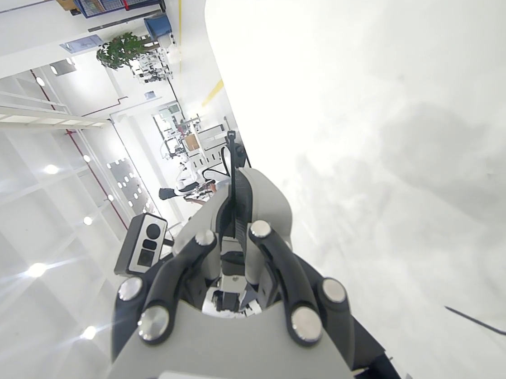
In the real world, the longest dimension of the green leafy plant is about 1.12 m.
